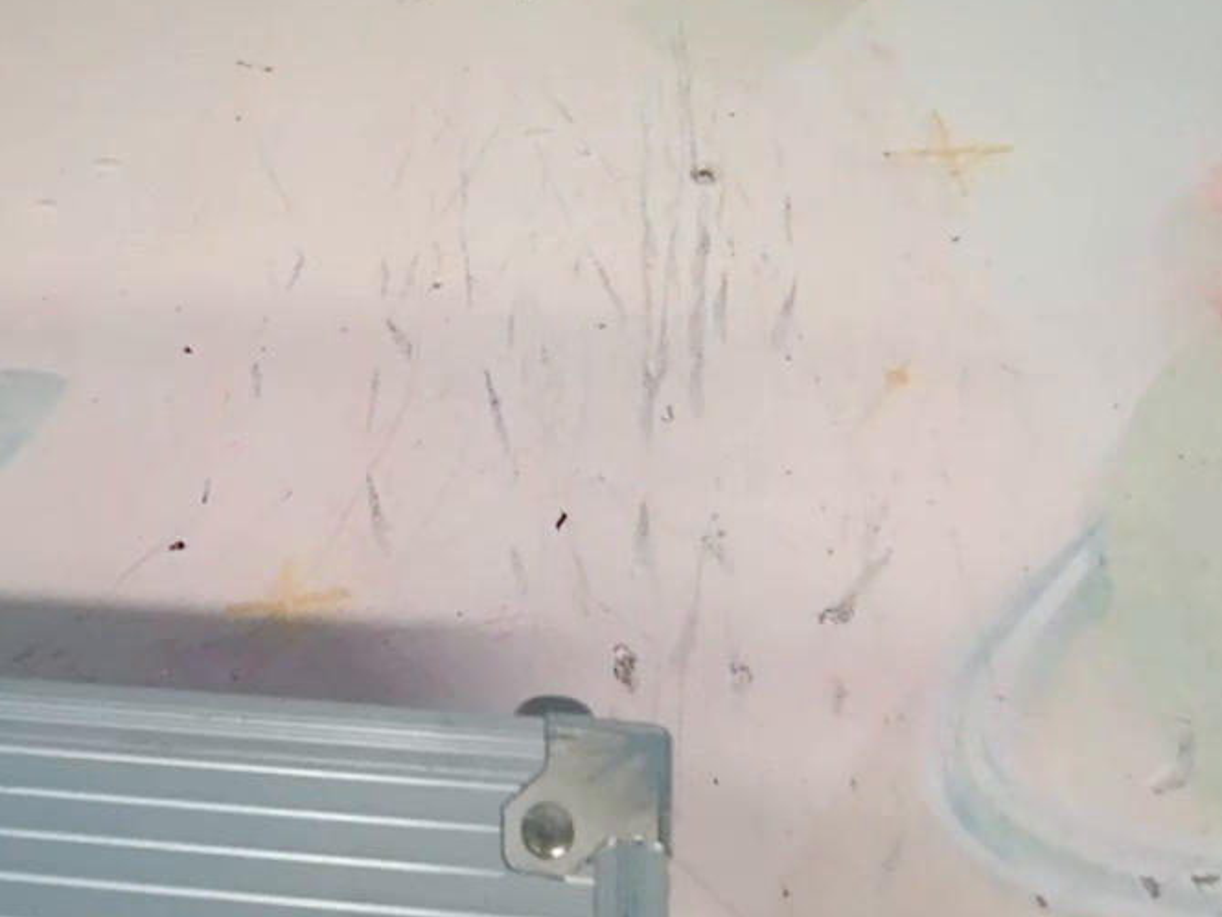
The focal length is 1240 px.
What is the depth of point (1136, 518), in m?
0.23
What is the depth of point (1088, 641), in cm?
21.9
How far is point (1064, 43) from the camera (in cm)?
31.9
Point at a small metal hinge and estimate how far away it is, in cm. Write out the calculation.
Position in the image: (586, 805)
Edges: (517, 792), (667, 802)
Apparent size = sqrt((667 - 517)**2 + (802 - 792)**2) = 150 px
Real size ~ 1.8 cm
Depth = focal length * real size / apparent size = 1240 * 1.8 / 150 = 14.9 cm
